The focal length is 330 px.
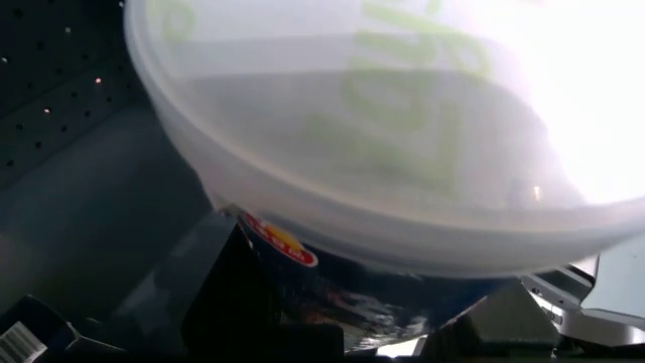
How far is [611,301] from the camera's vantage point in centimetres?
42.3

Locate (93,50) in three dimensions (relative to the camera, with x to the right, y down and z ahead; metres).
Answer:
(-0.209, -0.122, 0.300)

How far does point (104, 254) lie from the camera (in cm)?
25.9

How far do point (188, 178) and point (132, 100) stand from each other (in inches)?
4.89

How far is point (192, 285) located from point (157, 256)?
0.127ft

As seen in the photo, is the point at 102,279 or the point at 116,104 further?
the point at 116,104

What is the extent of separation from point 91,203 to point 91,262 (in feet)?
0.182

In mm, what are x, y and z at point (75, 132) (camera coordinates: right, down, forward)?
(-236, -50, 314)

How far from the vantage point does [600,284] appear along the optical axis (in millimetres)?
427

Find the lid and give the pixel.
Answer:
(383, 131)

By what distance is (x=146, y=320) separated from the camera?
23.7 cm

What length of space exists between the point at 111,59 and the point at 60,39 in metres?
0.045

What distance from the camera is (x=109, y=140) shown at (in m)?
0.320

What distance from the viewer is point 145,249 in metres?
0.265

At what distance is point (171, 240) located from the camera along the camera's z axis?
27.2cm

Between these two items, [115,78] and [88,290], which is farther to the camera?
[115,78]

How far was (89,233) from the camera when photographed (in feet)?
0.876
